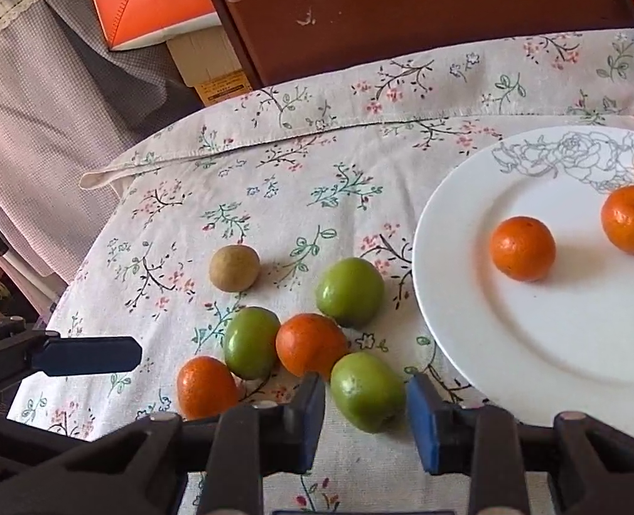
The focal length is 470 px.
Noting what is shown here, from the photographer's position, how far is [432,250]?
0.216 meters

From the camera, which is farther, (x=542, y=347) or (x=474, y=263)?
(x=474, y=263)

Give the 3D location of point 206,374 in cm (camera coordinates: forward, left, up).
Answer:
(19.8, 5.0, -5.1)

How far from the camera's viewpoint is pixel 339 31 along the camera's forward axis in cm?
33.5

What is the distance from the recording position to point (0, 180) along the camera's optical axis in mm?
525

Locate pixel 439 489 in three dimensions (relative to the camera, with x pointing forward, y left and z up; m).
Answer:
(0.154, -0.044, -0.086)

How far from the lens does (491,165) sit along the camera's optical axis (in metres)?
0.247

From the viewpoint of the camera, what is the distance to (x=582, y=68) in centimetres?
27.2

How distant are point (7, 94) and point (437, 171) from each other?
51.8 cm

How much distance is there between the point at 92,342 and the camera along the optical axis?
207 mm

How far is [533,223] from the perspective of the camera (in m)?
0.188

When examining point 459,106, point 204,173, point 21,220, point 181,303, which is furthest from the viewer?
point 21,220

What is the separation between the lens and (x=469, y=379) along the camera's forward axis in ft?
0.538

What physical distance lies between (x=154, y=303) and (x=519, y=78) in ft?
0.947

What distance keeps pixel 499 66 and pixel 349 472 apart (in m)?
0.275

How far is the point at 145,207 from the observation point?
36.8cm

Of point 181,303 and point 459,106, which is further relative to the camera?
point 459,106

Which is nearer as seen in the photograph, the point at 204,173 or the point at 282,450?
the point at 282,450

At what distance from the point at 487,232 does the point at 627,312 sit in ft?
0.265

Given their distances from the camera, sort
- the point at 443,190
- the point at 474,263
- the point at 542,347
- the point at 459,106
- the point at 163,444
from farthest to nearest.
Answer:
1. the point at 459,106
2. the point at 443,190
3. the point at 474,263
4. the point at 542,347
5. the point at 163,444

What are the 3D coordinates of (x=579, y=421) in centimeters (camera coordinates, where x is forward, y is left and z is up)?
(7.9, -5.2, -3.3)

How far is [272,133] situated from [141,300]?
16.4 cm

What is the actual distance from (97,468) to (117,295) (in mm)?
254
